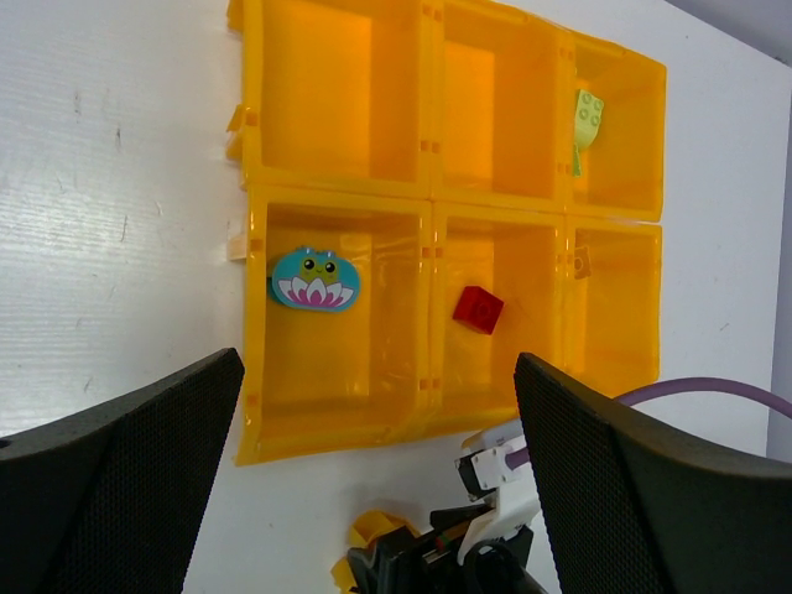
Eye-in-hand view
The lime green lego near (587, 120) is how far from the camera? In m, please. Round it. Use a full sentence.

The depth of the lime green lego near (587, 120) is 0.46 m.

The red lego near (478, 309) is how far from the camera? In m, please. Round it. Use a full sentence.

The depth of the red lego near (478, 309) is 0.41 m.

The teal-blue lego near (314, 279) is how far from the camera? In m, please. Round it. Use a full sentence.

The depth of the teal-blue lego near (314, 279) is 0.33 m.

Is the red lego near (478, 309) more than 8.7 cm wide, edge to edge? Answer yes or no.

No

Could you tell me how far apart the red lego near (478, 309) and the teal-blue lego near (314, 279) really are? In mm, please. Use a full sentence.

The distance separating the red lego near (478, 309) and the teal-blue lego near (314, 279) is roughly 148 mm.

